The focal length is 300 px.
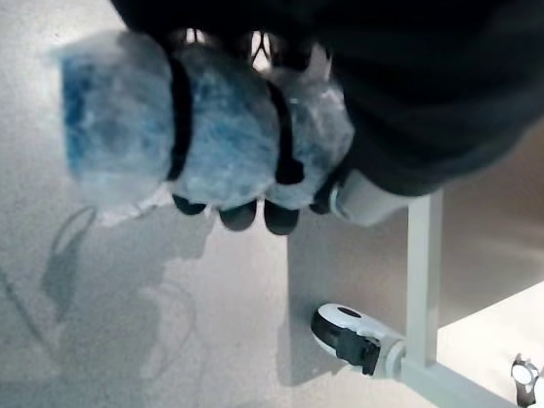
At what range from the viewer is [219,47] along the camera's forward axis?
9.9 centimetres

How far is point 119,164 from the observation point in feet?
0.342

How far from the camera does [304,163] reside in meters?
0.137

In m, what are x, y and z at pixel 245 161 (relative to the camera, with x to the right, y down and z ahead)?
(-0.008, -0.013, 0.099)

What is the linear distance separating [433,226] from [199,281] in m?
0.341

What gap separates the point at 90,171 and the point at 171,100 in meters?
0.039

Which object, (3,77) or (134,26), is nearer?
(134,26)

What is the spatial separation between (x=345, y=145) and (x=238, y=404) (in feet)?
1.666

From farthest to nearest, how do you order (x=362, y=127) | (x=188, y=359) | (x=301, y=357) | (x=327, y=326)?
(x=301, y=357)
(x=327, y=326)
(x=188, y=359)
(x=362, y=127)

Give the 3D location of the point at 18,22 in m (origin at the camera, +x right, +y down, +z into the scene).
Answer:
(-0.277, -0.197, 0.346)

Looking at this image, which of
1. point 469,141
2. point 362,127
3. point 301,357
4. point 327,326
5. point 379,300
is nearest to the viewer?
point 469,141

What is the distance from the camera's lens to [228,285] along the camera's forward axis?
0.470 m

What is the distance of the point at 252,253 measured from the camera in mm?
488

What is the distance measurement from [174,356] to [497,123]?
475 mm

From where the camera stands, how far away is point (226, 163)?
0.316 ft

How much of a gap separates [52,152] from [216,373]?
384mm

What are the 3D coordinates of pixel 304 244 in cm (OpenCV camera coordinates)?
(5.7, 7.3, 53.7)

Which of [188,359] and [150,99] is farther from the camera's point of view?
[188,359]

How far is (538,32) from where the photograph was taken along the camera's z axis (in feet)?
0.209

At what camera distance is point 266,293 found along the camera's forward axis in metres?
0.504

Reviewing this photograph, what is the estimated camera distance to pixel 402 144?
0.338 feet

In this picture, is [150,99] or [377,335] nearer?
[150,99]

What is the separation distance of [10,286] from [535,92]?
46.7 cm
